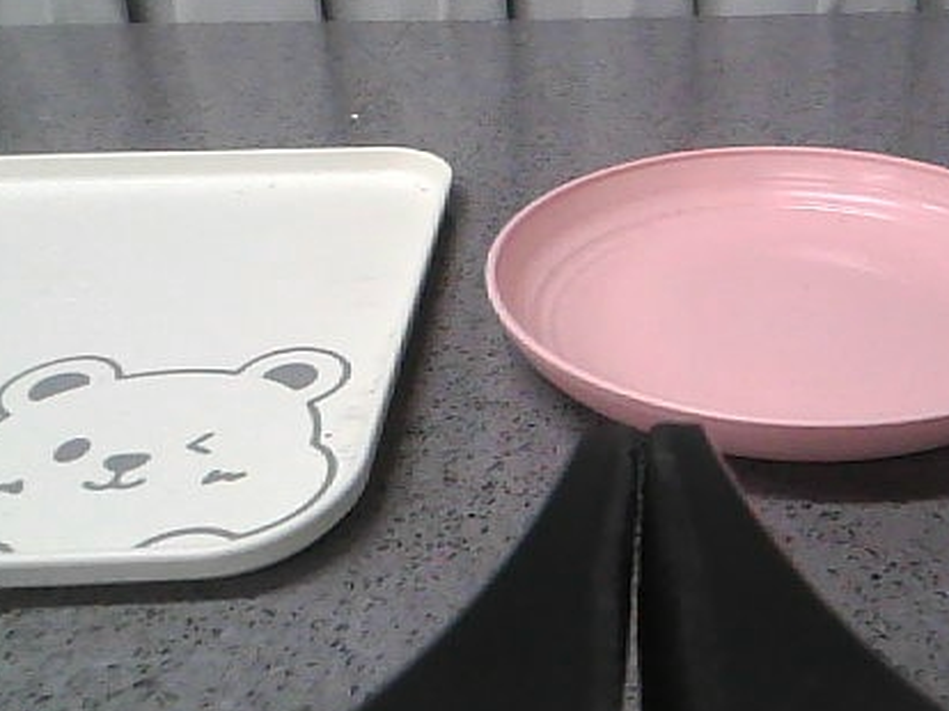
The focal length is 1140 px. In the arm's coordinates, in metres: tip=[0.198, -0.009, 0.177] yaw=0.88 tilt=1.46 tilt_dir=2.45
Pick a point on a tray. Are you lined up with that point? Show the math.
Tray: at (157, 340)
Going straight down, the gripper lands: below the picture
Offset right in the picture ~ -0.158 m
Offset up in the picture ~ 0.225 m
Picture right, in the arm's axes = (cos(yaw), sin(yaw)) = (cos(0.88), sin(0.88)) = (0.637, 0.771)
Picture up, in the arm's axes = (-sin(yaw), cos(yaw)) = (-0.771, 0.637)
Move = offset right * picture right + offset up * picture up = -0.158 * (0.637, 0.771) + 0.225 * (-0.771, 0.637) = (-0.274, 0.022) m
Target = tip + move = (0.198, -0.009) + (-0.274, 0.022) = (-0.076, 0.013) m
Distance to move = sqrt((-0.274)**2 + 0.022**2) = 0.275 m
Lined up (within 0.02 m)? 0.275 >= 0.02, so no
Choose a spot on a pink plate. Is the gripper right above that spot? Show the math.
Pink plate: at (805, 301)
Going straight down, the gripper lands: below the picture
Offset right in the picture ~ 0.056 m
Offset up in the picture ~ 0.240 m
Picture right, in the arm's axes = (cos(yaw), sin(yaw)) = (cos(0.88), sin(0.88)) = (0.637, 0.771)
Picture up, in the arm's axes = (-sin(yaw), cos(yaw)) = (-0.771, 0.637)
Move = offset right * picture right + offset up * picture up = 0.056 * (0.637, 0.771) + 0.240 * (-0.771, 0.637) = (-0.149, 0.196) m
Target = tip + move = (0.198, -0.009) + (-0.149, 0.196) = (0.049, 0.187) m
Distance to move = sqrt((-0.149)**2 + 0.196**2) = 0.246 m
Lined up (within 0.02 m)? 0.246 >= 0.02, so no
